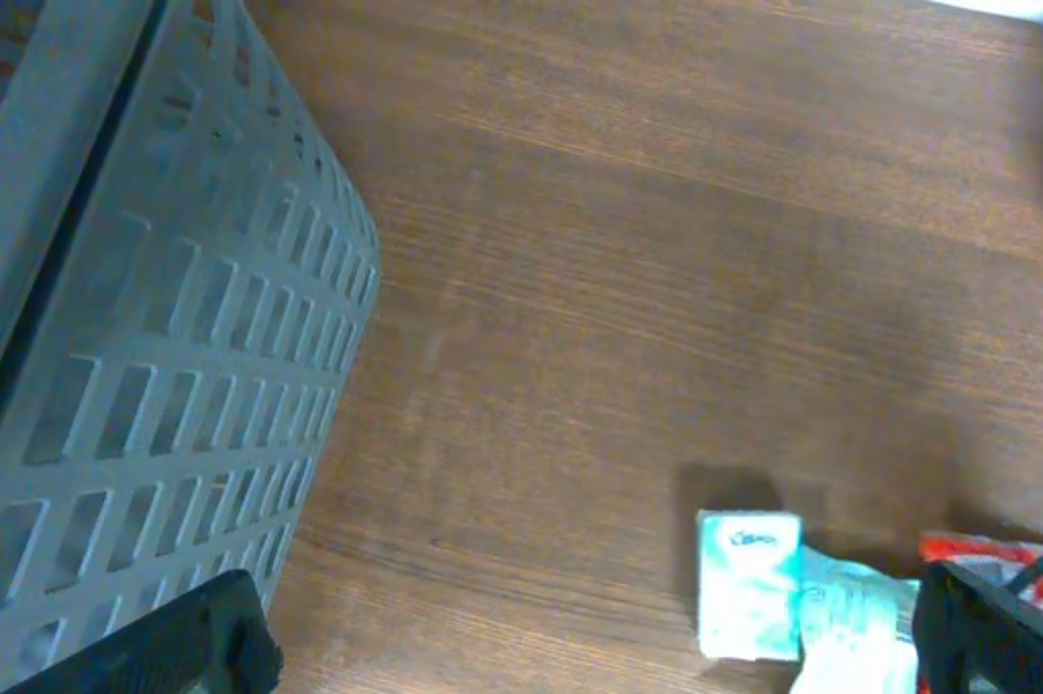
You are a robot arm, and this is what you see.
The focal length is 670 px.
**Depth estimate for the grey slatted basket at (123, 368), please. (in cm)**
The distance between the lens and the grey slatted basket at (123, 368) is 18.1 centimetres.

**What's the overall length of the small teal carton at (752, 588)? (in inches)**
Lengthwise, the small teal carton at (752, 588) comes in at around 3.1 inches.

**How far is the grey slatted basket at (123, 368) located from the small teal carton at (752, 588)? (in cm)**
As the crow flies, the grey slatted basket at (123, 368) to the small teal carton at (752, 588) is 29.0 centimetres.

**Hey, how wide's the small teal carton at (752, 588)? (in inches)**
In reality, the small teal carton at (752, 588) is 2.1 inches wide.

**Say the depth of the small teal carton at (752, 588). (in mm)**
The range from the camera to the small teal carton at (752, 588) is 342 millimetres.

